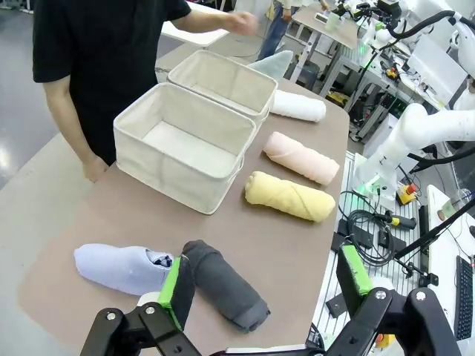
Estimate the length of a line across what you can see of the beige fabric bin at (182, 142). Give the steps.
True span: about 26.0 cm
Opposite edges: (155, 189), (201, 96)
Apparent span = sqrt((201 - 155)^2 + (189 - 96)^2) = 104 px
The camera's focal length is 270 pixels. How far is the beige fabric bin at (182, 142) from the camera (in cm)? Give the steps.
Distance from the camera = focal length * true span / apparent span = 270 * 26.0 / 104 = 67.5 cm
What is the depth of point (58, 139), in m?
1.62
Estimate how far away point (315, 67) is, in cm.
247.0
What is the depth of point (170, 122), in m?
0.75
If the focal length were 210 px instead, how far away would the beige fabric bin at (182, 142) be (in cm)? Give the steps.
Distance from the camera = focal length * true span / apparent span = 210 * 26.0 / 104 = 52.5 cm
